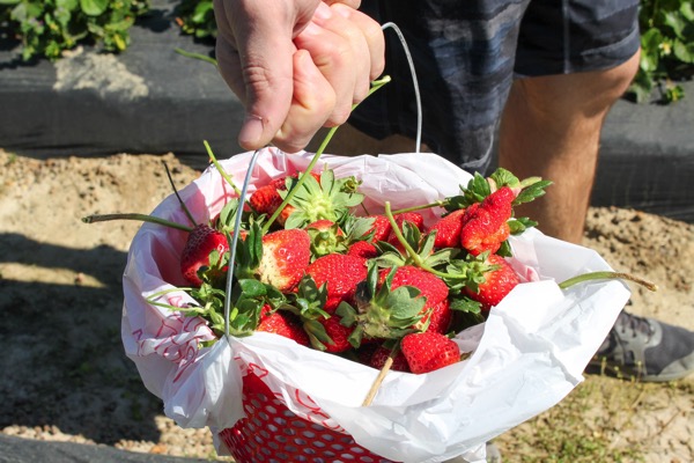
1. How far does the red strawberry near (487, 222) sit from the green stem near (316, 157)? Measure in meters.
0.11
2. Check whether the width of the red strawberry near (487, 222) is under 0.06 m. Return a boolean.
True
3. How long is the green stem near (316, 157) physically? Measure in meters.
0.11
